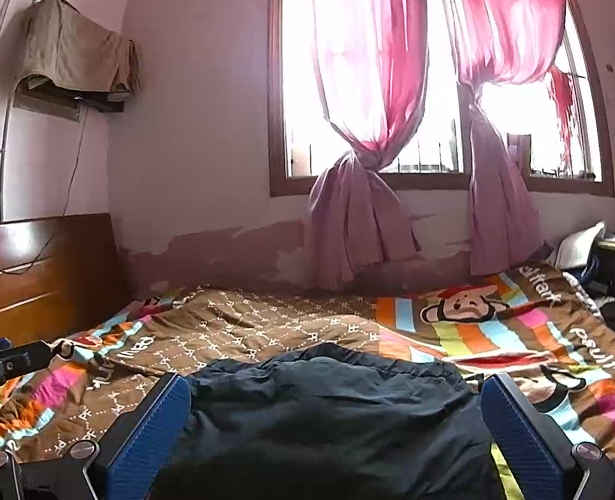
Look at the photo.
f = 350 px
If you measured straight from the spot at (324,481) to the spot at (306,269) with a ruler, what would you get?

1.25 metres

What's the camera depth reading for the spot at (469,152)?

1.41 metres

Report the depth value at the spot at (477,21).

1.22 metres

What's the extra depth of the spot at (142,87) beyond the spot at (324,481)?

1.27 metres

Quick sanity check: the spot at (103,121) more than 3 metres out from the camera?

nope

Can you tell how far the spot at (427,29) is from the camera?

1.27 metres

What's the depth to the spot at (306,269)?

1.56 metres

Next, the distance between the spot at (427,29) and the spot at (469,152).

0.61 metres

